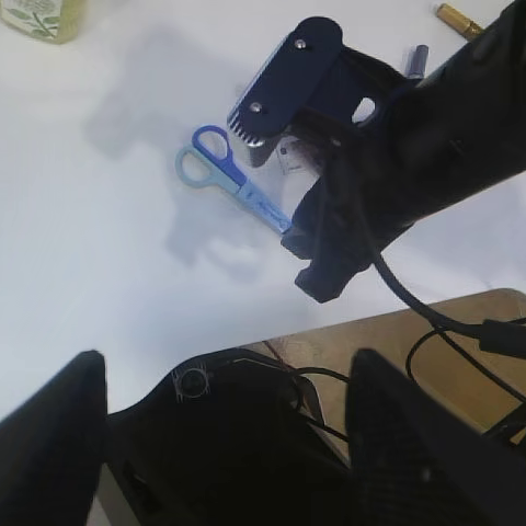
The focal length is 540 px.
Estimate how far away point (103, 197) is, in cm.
39.2
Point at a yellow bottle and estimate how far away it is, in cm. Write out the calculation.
Location: (50, 21)
Endpoints: (4, 21), (80, 21)
Size in the image = 80 − 4 = 76 px
Real size ≈ 5.3 cm
Distance from the camera = focal length × real size ÷ size in the image = 540 × 5.3 ÷ 76 = 37.7 cm
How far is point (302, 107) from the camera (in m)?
0.255
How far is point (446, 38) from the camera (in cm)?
52.3
